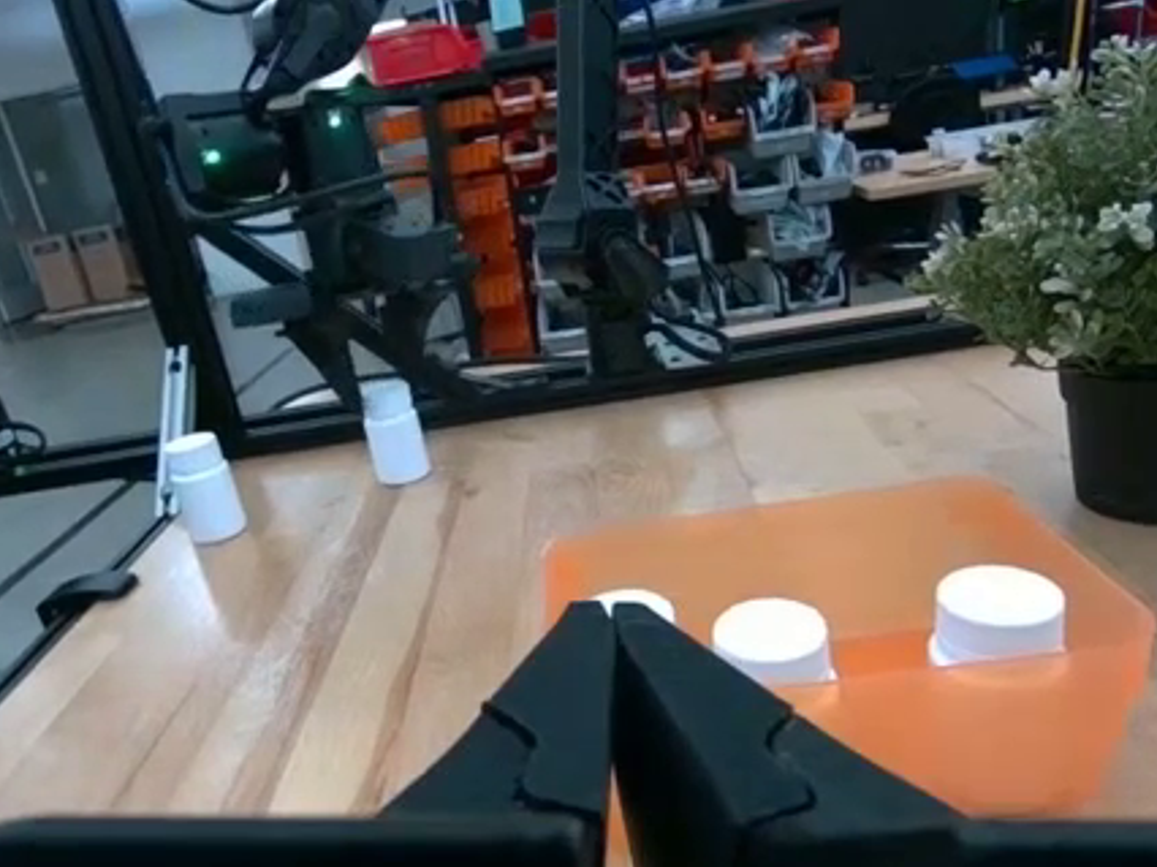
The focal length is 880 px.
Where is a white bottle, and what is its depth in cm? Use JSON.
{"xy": [207, 498], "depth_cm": 60.6}
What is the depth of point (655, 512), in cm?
53.6
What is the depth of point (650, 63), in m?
2.232
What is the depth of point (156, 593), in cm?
55.3
